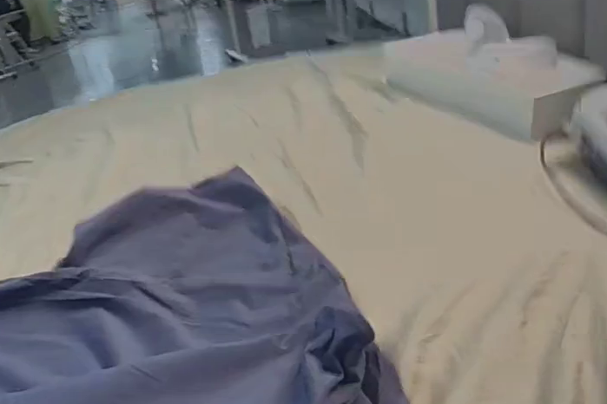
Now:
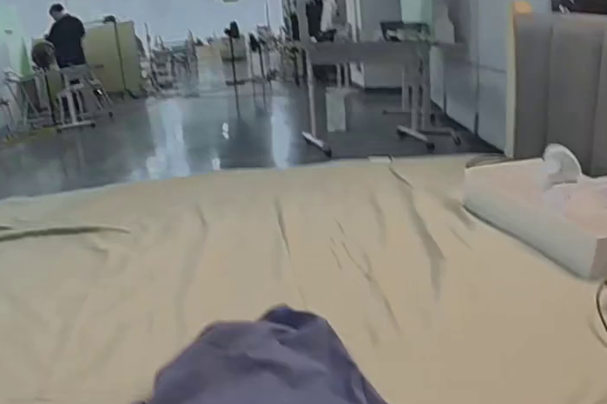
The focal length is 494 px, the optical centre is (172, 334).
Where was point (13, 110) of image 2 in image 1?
out of view
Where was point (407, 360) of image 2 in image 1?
[331, 237]
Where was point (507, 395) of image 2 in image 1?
[450, 261]
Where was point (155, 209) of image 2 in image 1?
[62, 135]
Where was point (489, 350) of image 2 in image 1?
[424, 217]
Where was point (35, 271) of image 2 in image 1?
out of view
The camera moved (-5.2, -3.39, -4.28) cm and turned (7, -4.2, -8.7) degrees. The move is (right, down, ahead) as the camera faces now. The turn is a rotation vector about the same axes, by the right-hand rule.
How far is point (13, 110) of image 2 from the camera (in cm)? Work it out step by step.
Same point in image 1: out of view, so can't triangulate
Depth by eye ~ 613.3 cm
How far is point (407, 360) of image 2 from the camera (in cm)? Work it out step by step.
Same point in image 1: (331, 237)
Lens distortion: too large to triangulate
Depth by eye ~ 43.0 cm
